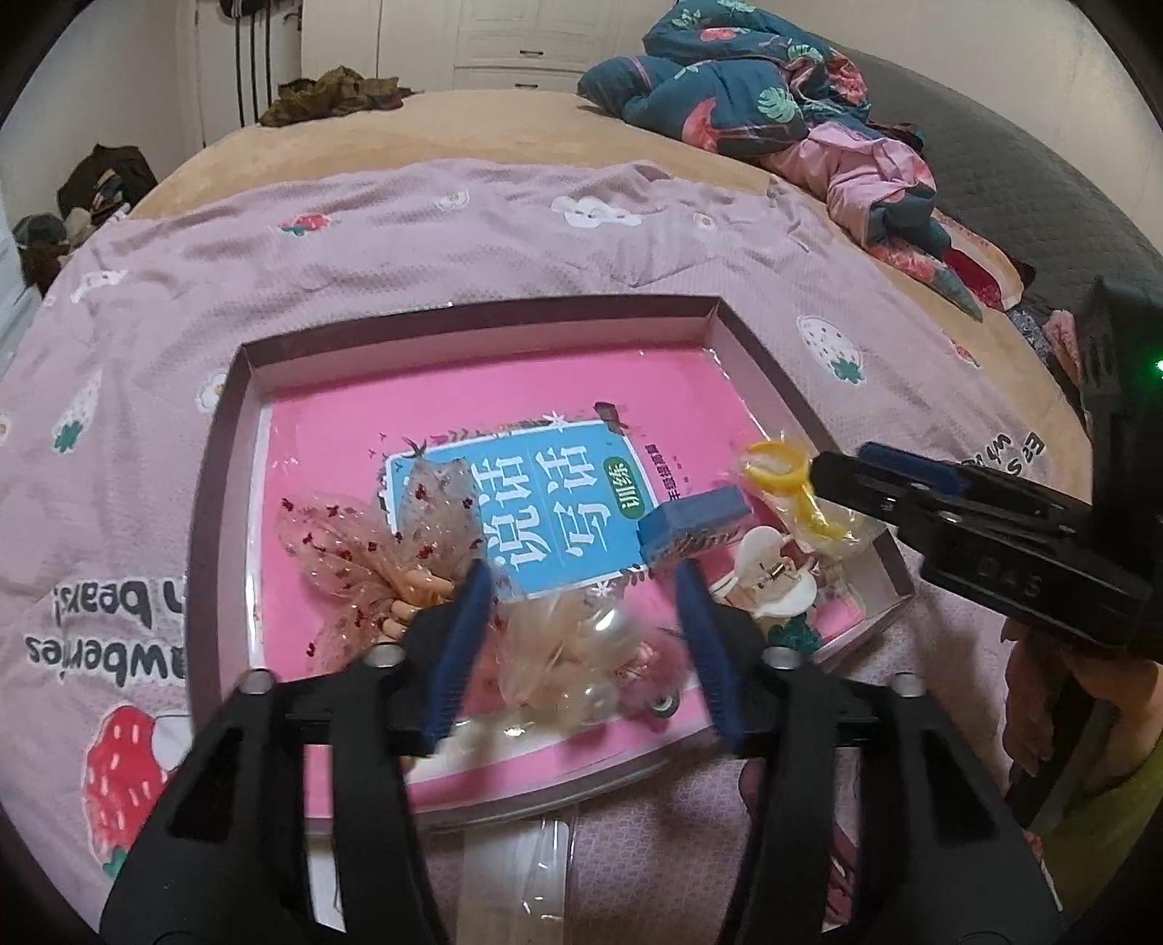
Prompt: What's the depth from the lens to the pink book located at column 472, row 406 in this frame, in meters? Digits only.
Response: 0.232

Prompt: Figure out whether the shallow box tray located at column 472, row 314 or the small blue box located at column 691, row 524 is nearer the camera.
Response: small blue box

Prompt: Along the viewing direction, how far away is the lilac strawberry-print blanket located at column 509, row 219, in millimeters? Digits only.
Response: 354

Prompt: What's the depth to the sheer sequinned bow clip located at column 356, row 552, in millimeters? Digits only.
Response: 146

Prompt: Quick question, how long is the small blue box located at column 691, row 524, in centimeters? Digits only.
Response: 5.1

